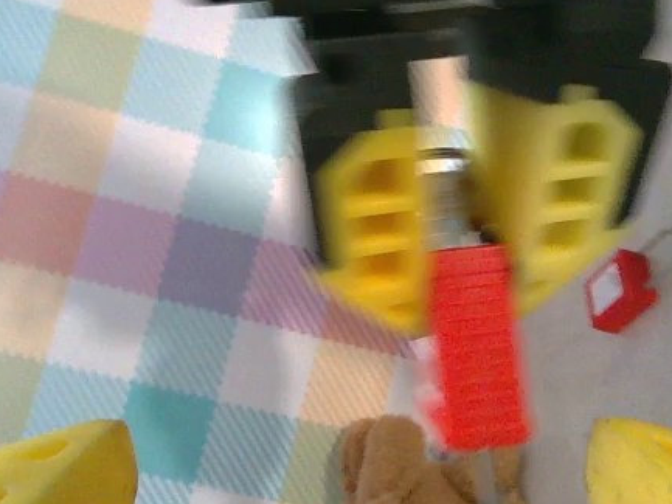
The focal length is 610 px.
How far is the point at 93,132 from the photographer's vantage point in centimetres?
63.4

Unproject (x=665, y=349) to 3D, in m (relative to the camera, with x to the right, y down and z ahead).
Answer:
(0.199, 0.059, 0.363)

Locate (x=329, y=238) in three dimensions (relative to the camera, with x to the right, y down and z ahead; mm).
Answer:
(-1, -3, 120)

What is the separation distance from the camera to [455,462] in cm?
50.5

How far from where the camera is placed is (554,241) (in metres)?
0.135

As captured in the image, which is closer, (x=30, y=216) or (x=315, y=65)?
(x=315, y=65)

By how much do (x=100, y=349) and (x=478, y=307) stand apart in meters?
0.573

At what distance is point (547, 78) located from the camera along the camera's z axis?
10.9 centimetres

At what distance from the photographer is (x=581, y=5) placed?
0.096 m

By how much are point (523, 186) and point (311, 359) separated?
21.61 inches

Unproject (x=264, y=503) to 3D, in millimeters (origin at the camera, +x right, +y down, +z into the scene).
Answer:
(-74, 261, 648)

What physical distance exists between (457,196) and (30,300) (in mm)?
579

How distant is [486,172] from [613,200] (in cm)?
3.3

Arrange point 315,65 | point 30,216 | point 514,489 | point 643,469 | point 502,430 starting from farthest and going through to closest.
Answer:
point 30,216, point 514,489, point 502,430, point 315,65, point 643,469

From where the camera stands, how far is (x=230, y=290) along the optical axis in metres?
0.648

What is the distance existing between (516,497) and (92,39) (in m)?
0.594

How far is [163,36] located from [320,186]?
1.984 feet

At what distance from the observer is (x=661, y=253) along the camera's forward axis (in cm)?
38.7

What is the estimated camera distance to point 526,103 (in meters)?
0.120

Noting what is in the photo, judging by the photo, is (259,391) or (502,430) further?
(259,391)

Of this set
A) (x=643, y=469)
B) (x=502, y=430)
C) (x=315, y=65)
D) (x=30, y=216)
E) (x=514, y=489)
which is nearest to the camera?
(x=643, y=469)

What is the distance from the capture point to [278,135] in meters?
0.658

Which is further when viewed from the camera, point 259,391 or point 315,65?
point 259,391
